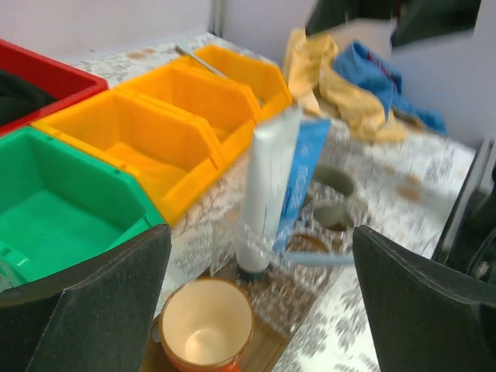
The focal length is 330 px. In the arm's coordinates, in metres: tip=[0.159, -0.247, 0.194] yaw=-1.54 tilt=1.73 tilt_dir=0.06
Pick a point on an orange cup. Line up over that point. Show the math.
Orange cup: pixel (207, 314)
Spot straight below the gripper: (239, 342)
Error right in the picture ≈ -0.023 m
Error up in the picture ≈ 0.021 m
Picture right, in the arm's axes = (cos(yaw), sin(yaw)) = (cos(-1.54), sin(-1.54)) = (0.031, -1.000)
Picture up, in the arm's axes = (-sin(yaw), cos(yaw)) = (1.000, 0.031)
Move = error right * picture right + error up * picture up = -0.023 * (0.031, -1.000) + 0.021 * (1.000, 0.031) = (0.020, 0.024) m
Target = tip + move = (0.159, -0.247) + (0.020, 0.024) = (0.179, -0.223) m
Distance to move = sqrt(0.020^2 + 0.024^2) = 0.031 m
Lined up already (within 0.02 m)? 0.031 >= 0.02, so no
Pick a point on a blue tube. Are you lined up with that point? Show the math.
Blue tube: pixel (315, 128)
Spot straight below the gripper: (239, 342)
Error right in the picture ≈ 0.041 m
Error up in the picture ≈ 0.123 m
Picture right, in the arm's axes = (cos(yaw), sin(yaw)) = (cos(-1.54), sin(-1.54)) = (0.031, -1.000)
Picture up, in the arm's axes = (-sin(yaw), cos(yaw)) = (1.000, 0.031)
Move = error right * picture right + error up * picture up = 0.041 * (0.031, -1.000) + 0.123 * (1.000, 0.031) = (0.124, -0.037) m
Target = tip + move = (0.159, -0.247) + (0.124, -0.037) = (0.283, -0.284) m
Distance to move = sqrt(0.124^2 + (-0.037)^2) = 0.129 m
Lined up (within 0.02 m)? 0.129 >= 0.02, so no
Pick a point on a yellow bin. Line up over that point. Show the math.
Yellow bin: pixel (157, 142)
Spot straight below the gripper: (239, 342)
Error right in the picture ≈ -0.125 m
Error up in the picture ≈ 0.276 m
Picture right, in the arm's axes = (cos(yaw), sin(yaw)) = (cos(-1.54), sin(-1.54)) = (0.031, -1.000)
Picture up, in the arm's axes = (-sin(yaw), cos(yaw)) = (1.000, 0.031)
Move = error right * picture right + error up * picture up = -0.125 * (0.031, -1.000) + 0.276 * (1.000, 0.031) = (0.272, 0.134) m
Target = tip + move = (0.159, -0.247) + (0.272, 0.134) = (0.431, -0.113) m
Distance to move = sqrt(0.272^2 + 0.134^2) = 0.303 m
Lined up already (within 0.02 m)? 0.303 >= 0.02, so no
